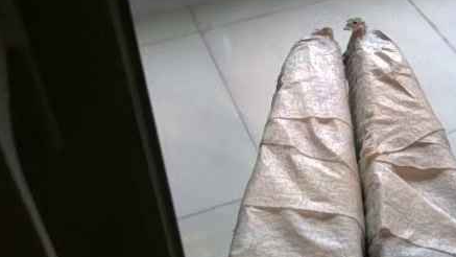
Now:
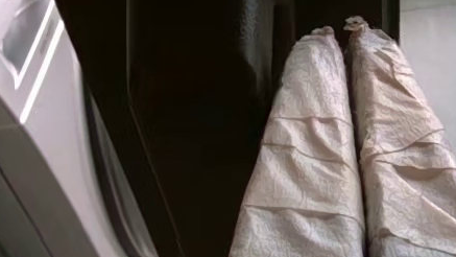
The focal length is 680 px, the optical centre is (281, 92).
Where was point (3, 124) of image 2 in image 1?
out of view
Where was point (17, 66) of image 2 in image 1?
out of view
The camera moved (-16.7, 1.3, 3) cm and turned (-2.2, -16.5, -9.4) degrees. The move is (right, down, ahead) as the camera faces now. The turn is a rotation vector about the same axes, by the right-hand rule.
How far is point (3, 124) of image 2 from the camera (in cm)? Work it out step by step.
Same point in image 1: out of view, so can't triangulate
Depth by eye: about 62.9 cm
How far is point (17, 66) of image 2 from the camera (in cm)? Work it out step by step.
Same point in image 1: out of view, so can't triangulate
Depth by eye: about 63.8 cm
